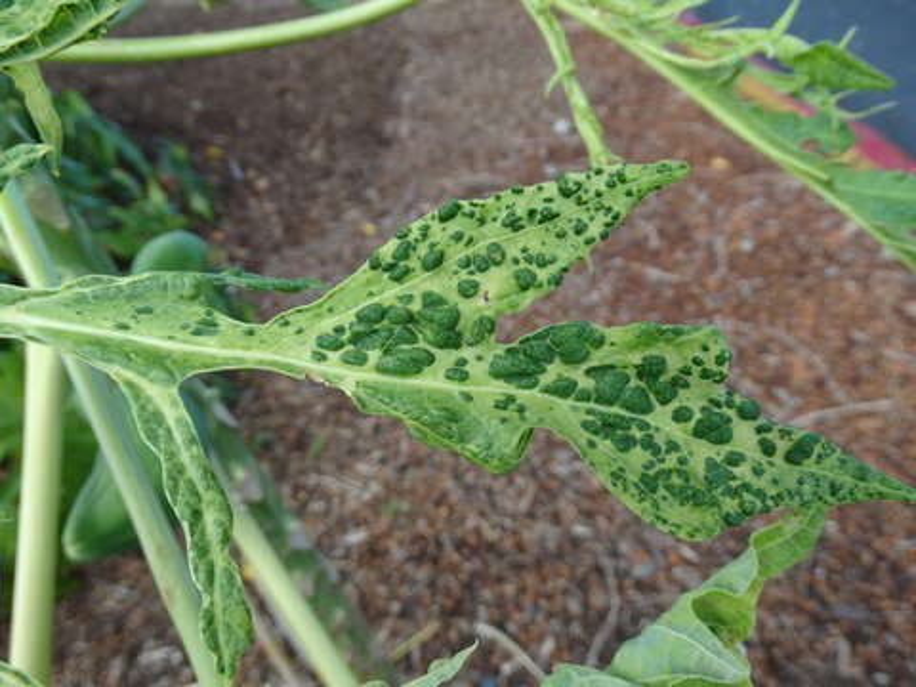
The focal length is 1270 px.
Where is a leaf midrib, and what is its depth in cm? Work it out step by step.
Location: (336, 373)
Edges: (0, 312), (886, 487)
Size in the image = √((886 − 0)² + (487 − 312)²) = 903 px
Actual size ≈ 19.0 cm
Depth = focal length × actual size / size in the image = 1270 × 19.0 / 903 = 26.7 cm
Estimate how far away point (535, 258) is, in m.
0.256
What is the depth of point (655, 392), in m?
0.253
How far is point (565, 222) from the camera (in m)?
0.255
